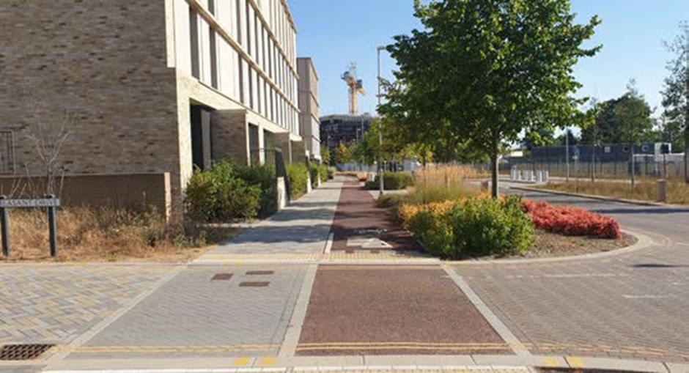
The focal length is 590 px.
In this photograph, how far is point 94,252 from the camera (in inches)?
424

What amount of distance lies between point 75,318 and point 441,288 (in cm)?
449

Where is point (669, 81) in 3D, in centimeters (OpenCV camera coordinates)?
(1625, -524, 2945)

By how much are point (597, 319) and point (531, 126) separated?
383 inches

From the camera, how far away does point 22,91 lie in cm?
1645

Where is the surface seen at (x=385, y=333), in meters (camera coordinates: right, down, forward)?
(0.40, 1.45, 5.79)

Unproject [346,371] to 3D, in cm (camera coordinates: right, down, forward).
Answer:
(1, 150, 478)

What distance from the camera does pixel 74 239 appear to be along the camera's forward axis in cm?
1152

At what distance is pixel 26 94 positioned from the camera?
53.9ft

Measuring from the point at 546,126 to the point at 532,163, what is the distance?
47.1 metres

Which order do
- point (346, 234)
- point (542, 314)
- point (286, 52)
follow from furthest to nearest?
point (286, 52) → point (346, 234) → point (542, 314)

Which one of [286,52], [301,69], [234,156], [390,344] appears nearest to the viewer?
[390,344]

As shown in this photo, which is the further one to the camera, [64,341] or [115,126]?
[115,126]

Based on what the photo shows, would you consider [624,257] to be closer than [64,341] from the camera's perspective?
No

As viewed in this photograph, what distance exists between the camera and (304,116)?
69500mm

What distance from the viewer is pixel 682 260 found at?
33.0 feet

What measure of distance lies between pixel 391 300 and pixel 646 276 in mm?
4117

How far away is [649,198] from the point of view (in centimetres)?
2486

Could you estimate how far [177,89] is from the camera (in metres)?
16.0

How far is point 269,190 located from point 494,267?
10778 millimetres

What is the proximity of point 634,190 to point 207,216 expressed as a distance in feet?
65.9

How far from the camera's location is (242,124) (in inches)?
883
